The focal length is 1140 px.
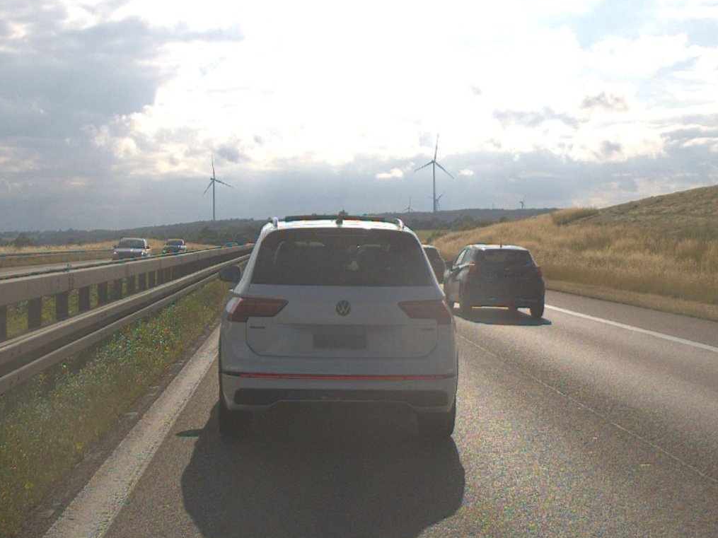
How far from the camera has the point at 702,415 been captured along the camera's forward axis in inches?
407

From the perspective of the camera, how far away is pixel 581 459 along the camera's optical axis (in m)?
8.04

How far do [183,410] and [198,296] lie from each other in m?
12.0

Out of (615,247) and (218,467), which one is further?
(615,247)

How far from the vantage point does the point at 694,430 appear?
9514 mm

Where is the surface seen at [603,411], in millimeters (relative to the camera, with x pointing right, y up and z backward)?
(2187, -1217, -10328)

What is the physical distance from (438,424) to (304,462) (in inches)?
42.8

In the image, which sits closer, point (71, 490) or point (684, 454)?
point (71, 490)

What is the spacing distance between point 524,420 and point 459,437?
4.94 ft

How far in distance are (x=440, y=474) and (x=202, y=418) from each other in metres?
2.81

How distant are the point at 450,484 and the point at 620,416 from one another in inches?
121

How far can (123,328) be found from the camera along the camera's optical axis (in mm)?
13713

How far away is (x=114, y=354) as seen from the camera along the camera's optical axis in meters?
12.0

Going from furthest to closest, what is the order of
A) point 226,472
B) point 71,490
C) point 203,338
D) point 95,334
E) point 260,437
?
point 203,338, point 95,334, point 260,437, point 226,472, point 71,490

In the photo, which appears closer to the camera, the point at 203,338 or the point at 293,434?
the point at 293,434

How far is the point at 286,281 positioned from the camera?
26.2ft

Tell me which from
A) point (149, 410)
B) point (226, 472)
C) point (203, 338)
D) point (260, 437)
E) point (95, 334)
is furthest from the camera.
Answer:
point (203, 338)

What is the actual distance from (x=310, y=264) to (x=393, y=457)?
140cm

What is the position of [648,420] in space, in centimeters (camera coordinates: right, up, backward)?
(247, -123, -988)

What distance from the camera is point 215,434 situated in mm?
8866

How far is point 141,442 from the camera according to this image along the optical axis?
8496mm

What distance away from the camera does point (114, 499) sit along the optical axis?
6.78 metres

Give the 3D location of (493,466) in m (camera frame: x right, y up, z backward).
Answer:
(0.91, -1.27, -7.81)
